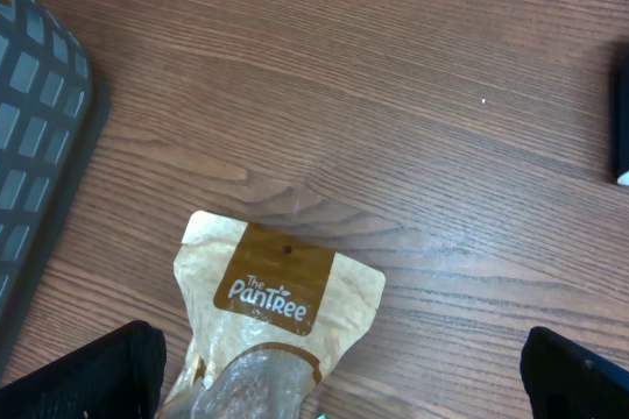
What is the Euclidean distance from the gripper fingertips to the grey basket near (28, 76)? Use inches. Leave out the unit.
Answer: 10.0
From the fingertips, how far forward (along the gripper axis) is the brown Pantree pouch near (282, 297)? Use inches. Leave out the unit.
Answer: 5.1
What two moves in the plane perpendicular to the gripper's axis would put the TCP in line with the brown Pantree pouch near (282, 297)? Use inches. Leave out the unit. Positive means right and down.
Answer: [-1.5, 3.6]
